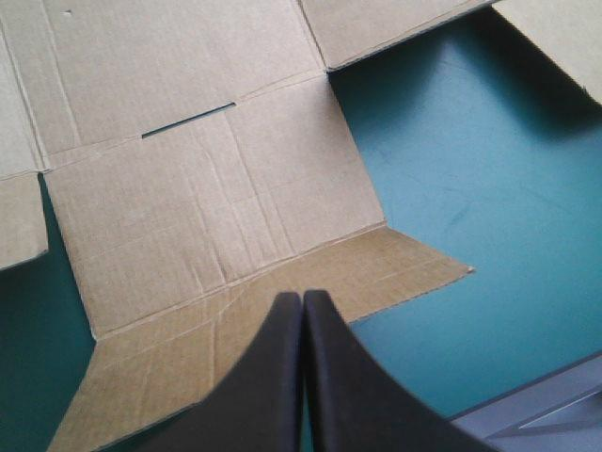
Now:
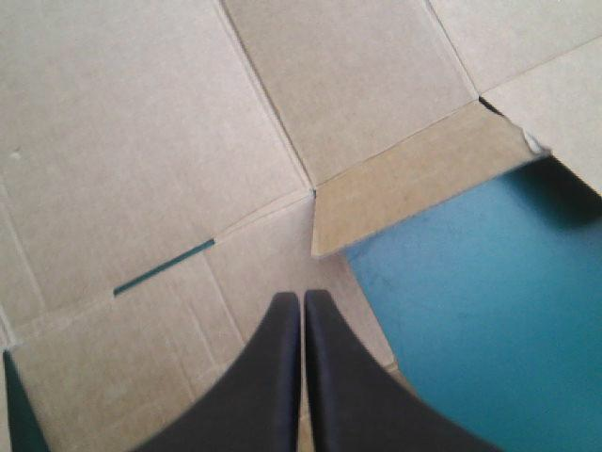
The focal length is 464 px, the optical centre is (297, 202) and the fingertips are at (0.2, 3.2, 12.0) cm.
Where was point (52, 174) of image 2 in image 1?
[97, 33]
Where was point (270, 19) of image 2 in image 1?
out of view
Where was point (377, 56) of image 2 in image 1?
out of view
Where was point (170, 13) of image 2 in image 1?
out of view
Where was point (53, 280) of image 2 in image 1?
[89, 120]
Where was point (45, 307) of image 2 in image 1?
[79, 141]
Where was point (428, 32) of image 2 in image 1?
out of view
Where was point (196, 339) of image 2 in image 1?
[211, 180]
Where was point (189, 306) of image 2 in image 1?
[208, 153]
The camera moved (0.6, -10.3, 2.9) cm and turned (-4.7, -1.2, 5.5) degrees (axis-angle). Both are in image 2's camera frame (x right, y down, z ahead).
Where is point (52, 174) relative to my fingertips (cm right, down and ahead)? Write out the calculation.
Match in image 1: (97, 33)
Lens distortion: small
With the camera's turn undone = (97, 33) rotated by (4.7, 1.2, -5.5) degrees = (85, 11)
Disparity in y = 11 − 174 = -163 px
Pixels from centre = 11 − 202 = -191 px
Depth = (focal length × move down − pixels from centre × move ahead) / disparity = (464 × (-10.3) − (-191) × 2.9) / (-163) = (-4779.2 − (-553.9)) / (-163) = -4225.3 / (-163) = 25.9 cm
Right of the camera = (x − centre x) × depth / focal length = (52 − 297) × 25.9 / 464 = -13.7 cm
Down from the camera = (y − centre y) × depth / focal length = (174 − 202) × 25.9 / 464 = -1.6 cm
Offset = (right, down, depth) − fingertips = (-13.7, -1.6, 25.9) − (0.2, 3.2, 12.0) = (-13.9, -4.8, 13.9) cm
Between the fingers? no
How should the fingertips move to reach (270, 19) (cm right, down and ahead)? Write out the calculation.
Match in image 1: out of view, so can't triangulate
Depth by eye ≈ 27.1 cm
Right of the camera = (x − centre x) × depth / focal length = (270 − 297) × 27.1 / 464 = -1.6 cm
Down from the camera = (y − centre y) × depth / focal length = (19 − 202) × 27.1 / 464 = -10.7 cm
Offset = (right, down, depth) − fingertips = (-1.6, -10.7, 27.1) − (0.2, 3.2, 12.0) = (-1.8, -13.9, 15.1) cm
Between the fingers? no
